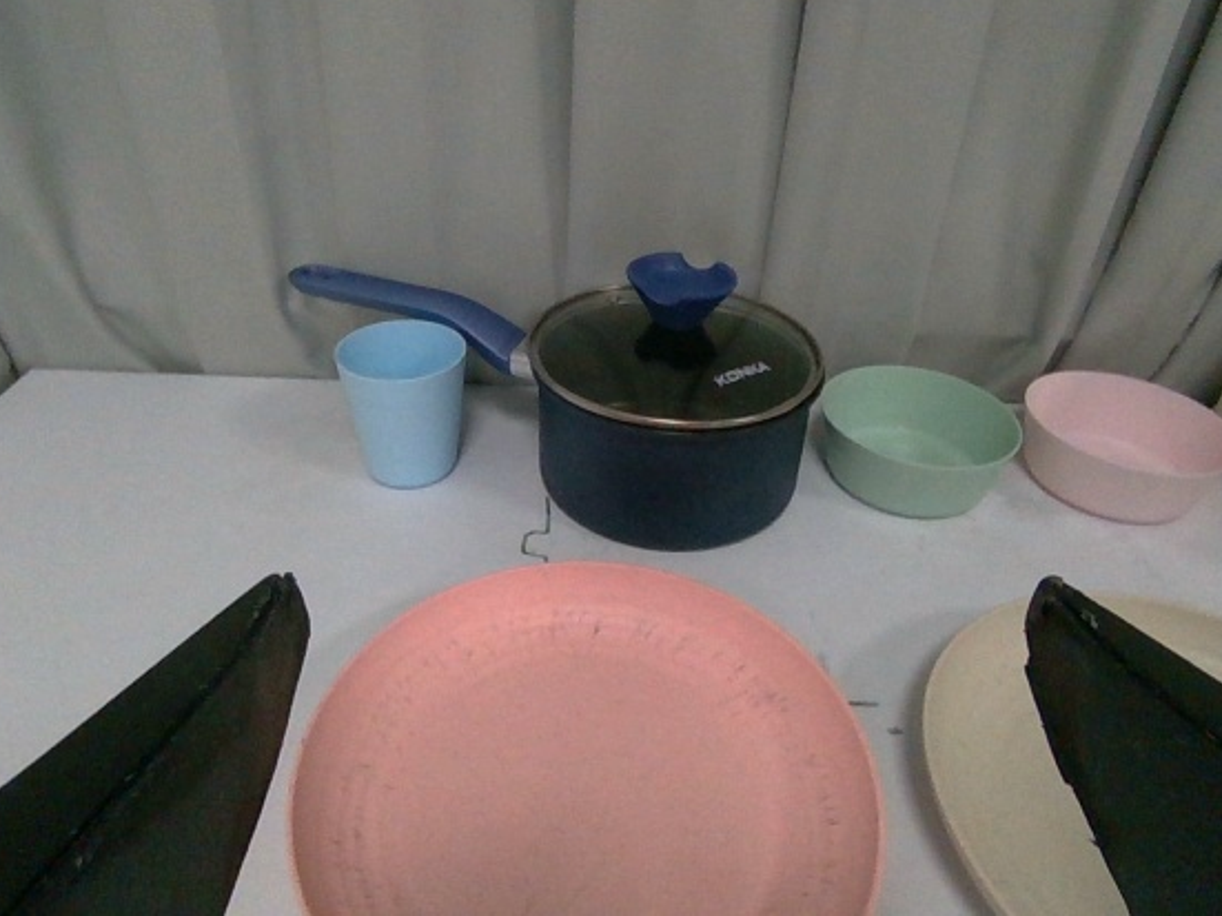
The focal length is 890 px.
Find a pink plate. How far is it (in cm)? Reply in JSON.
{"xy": [586, 748], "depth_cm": 38.2}
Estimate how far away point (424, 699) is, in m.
0.40
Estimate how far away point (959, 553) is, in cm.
50.7
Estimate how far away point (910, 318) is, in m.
0.59
